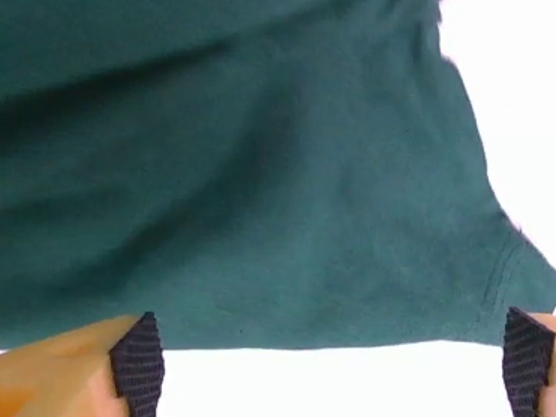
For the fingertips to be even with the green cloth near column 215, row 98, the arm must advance 5.8 centimetres.
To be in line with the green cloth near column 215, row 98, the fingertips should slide 2.7 centimetres to the left.
